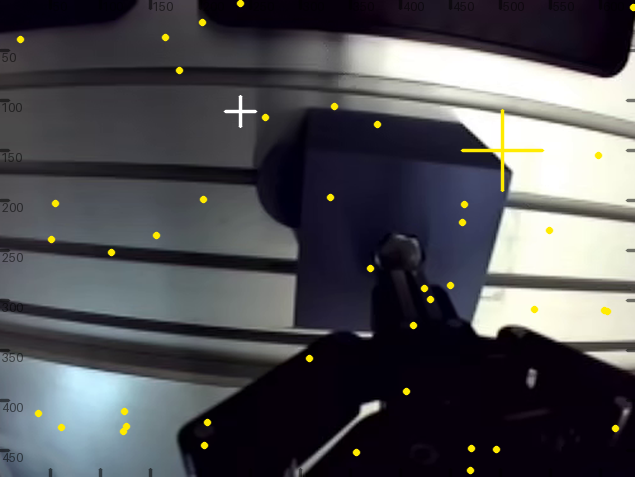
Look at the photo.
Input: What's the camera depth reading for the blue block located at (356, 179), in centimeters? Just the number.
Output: 16.4
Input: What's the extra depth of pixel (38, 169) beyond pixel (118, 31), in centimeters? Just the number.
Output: 3.6
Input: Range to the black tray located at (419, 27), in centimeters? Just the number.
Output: 20.0
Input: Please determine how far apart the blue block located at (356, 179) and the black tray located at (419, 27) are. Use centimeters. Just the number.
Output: 8.9
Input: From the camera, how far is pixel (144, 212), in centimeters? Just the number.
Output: 24.7
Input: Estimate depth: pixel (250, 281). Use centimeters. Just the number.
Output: 26.7
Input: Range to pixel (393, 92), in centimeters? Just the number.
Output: 22.1
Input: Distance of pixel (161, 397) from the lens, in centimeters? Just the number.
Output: 29.7
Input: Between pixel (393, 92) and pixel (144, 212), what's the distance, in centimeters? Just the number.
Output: 14.1
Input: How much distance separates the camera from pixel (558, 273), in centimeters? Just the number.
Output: 26.2
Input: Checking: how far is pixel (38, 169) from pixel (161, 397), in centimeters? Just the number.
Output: 16.4
